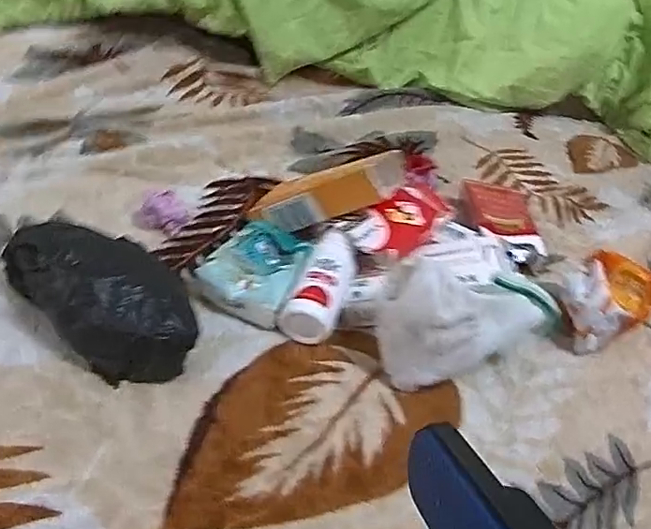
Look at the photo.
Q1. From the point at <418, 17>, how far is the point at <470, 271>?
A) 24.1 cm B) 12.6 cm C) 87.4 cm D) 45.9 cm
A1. D)

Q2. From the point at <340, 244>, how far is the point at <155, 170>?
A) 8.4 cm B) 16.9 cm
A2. B)

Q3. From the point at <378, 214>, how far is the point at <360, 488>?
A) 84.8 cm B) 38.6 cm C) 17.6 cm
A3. C)

